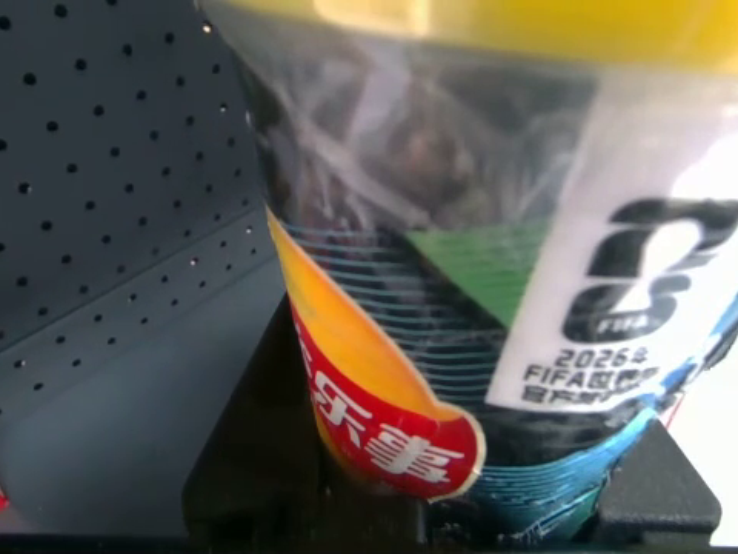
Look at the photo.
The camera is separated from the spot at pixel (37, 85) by 0.24 m.
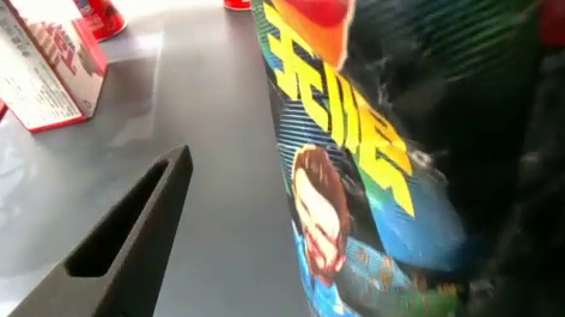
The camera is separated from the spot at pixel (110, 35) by 0.44 m.
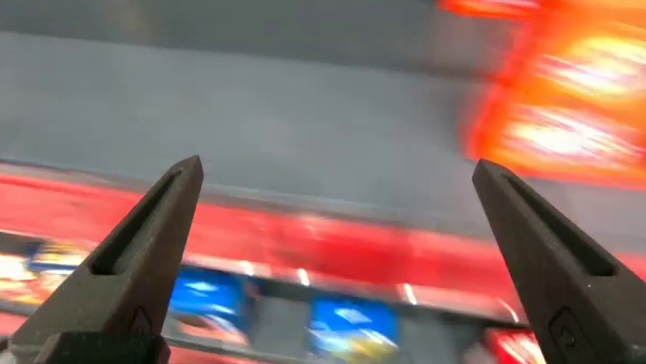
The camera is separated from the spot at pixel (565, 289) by 0.08 m.
